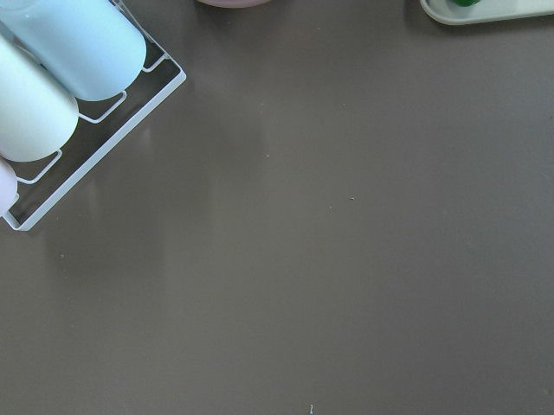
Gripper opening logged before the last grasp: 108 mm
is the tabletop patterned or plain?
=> Plain, with a few tiny specks
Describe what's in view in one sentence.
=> A dark grey surface with a white wire rack holding pale cups at the top left, part of a pinkish object at the top edge, and a white object with something green on it at the top right.
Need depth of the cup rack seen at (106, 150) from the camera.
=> 0.403 meters.
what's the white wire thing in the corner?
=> A rack holding cups
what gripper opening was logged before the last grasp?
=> 108 mm
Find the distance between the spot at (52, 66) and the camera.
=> 0.291 meters.
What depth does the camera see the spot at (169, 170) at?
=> 0.397 meters.
